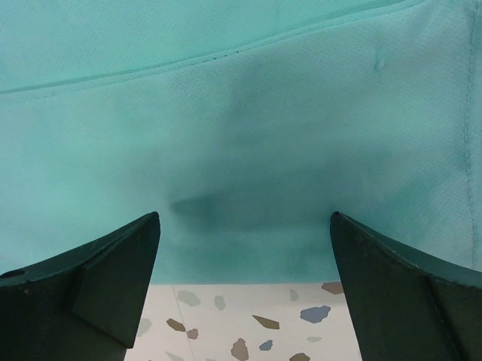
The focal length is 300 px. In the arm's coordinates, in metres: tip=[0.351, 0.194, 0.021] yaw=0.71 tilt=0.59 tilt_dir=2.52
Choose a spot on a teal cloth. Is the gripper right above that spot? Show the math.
Teal cloth: pixel (248, 119)
Where the gripper would land: (247, 212)
Error right in the image ≈ 0.001 m
Error up in the image ≈ 0.050 m
Image right, in the arm's axes = (cos(yaw), sin(yaw)) = (cos(0.71), sin(0.71)) = (0.758, 0.652)
Image up, in the arm's axes = (-sin(yaw), cos(yaw)) = (-0.652, 0.758)
Move = error right * image right + error up * image up = 0.001 * (0.758, 0.652) + 0.050 * (-0.652, 0.758) = (-0.032, 0.039) m
Goal = tip + move = (0.351, 0.194) + (-0.032, 0.039) = (0.319, 0.233) m
Distance to move = sqrt((-0.032)^2 + 0.039^2) = 0.050 m
Lined up (within 0.02 m)? 0.050 >= 0.02, so no
